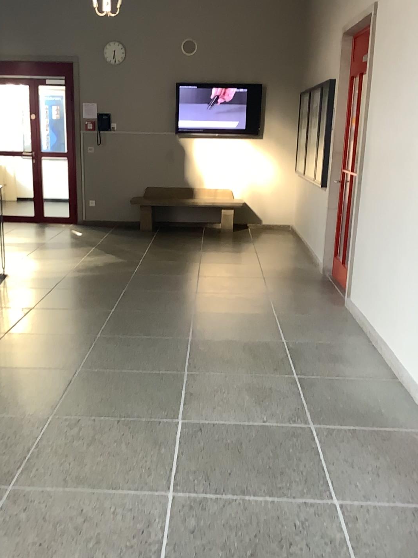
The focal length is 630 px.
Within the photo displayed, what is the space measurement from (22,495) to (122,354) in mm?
1710

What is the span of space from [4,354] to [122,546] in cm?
218

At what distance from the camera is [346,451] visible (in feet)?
9.95

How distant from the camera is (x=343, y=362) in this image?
13.8 feet

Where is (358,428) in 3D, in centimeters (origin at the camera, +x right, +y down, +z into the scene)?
(78, 77, 328)

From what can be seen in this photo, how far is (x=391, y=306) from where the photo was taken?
425 cm

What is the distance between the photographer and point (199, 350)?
14.2ft

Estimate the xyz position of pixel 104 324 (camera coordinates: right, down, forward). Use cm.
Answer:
(-80, 35, 481)

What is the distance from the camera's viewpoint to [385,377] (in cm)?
398

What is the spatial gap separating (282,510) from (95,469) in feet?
2.79

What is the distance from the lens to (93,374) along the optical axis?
3861 millimetres

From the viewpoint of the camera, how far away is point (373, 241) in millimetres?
4801

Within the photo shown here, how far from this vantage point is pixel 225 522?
8.08 feet

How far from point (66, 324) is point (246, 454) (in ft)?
7.40

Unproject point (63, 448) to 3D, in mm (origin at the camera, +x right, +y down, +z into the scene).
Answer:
(-697, 812, 2970)

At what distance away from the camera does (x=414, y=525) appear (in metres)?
2.49
